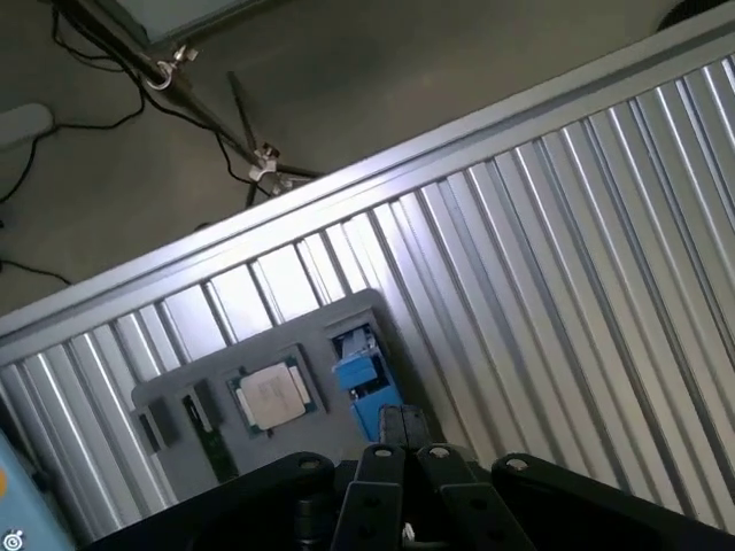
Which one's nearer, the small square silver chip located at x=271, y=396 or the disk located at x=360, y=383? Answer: The nearer one is the disk.
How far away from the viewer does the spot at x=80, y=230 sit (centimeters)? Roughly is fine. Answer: Somewhere near 117 cm.
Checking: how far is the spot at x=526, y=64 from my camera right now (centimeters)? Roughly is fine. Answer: I'd say 115 cm.
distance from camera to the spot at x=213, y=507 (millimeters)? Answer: The camera is 84 mm from the spot at x=213, y=507.
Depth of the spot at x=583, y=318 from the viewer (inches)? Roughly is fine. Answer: About 14 in from the camera.
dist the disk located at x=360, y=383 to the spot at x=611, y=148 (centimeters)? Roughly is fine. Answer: roughly 29 cm
